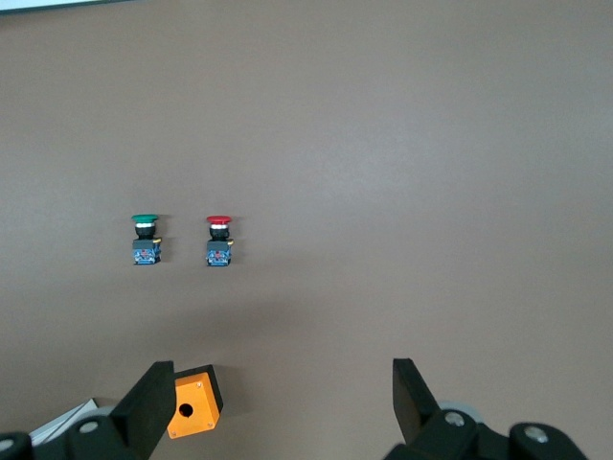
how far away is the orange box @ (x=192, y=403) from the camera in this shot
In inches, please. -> 21.9
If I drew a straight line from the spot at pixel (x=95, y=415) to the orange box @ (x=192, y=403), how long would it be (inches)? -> 19.8
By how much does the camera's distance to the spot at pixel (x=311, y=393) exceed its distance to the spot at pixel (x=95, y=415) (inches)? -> 20.0
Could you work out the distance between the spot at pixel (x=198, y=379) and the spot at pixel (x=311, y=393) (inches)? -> 7.4
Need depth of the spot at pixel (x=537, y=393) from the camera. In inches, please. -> 24.4
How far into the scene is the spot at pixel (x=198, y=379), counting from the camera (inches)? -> 22.3
